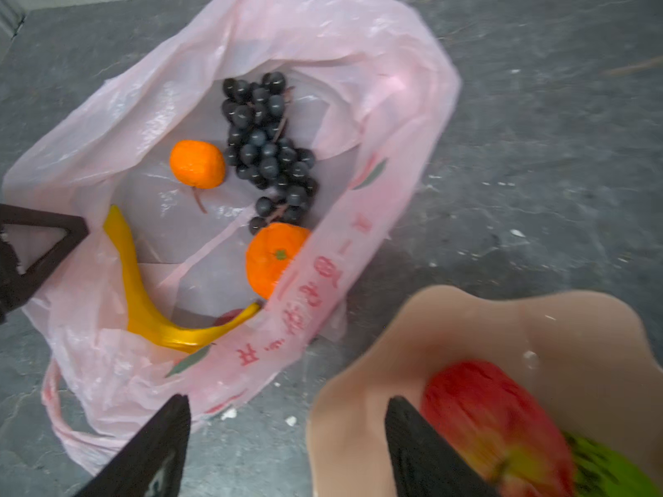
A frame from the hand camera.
**how far away is the red apple at (489, 421) from the camera in this shot
(in m)**
0.156 metres.

**Roughly how far is pixel (559, 403) from pixel (484, 193) in the actual scene? (in m)**
0.163 metres.

**Depth estimate for the bumpy green fruit, please. (in m)**
0.168 metres.

